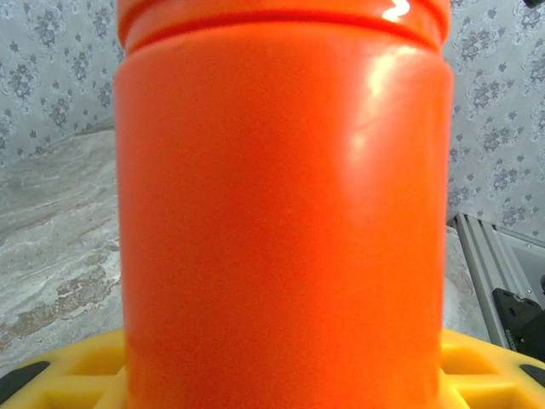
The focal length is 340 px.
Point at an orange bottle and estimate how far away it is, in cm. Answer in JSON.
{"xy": [283, 123], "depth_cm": 4.4}
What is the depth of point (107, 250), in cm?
39.9
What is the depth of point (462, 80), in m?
0.568
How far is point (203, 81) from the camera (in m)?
0.044
